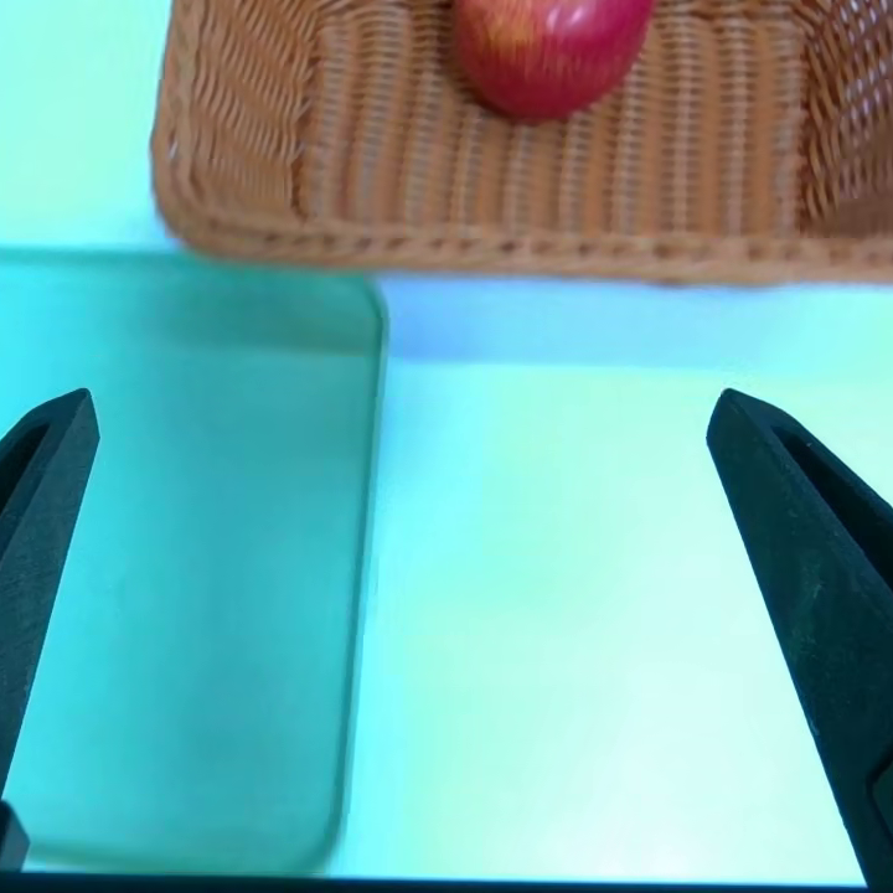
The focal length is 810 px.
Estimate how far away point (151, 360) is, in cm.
37.6
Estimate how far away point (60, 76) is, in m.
0.42
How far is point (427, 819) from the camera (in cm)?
32.3
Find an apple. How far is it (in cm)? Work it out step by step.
Position in the image: (547, 51)
Edges: (457, 60), (635, 60)
Size in pixels = 635 - 457 = 178 px
Actual size ~ 7.2 cm
Distance from the camera = focal length * actual size / size in pixels = 810 * 7.2 / 178 = 32.8 cm
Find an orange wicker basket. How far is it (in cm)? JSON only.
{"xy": [800, 150], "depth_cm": 34.5}
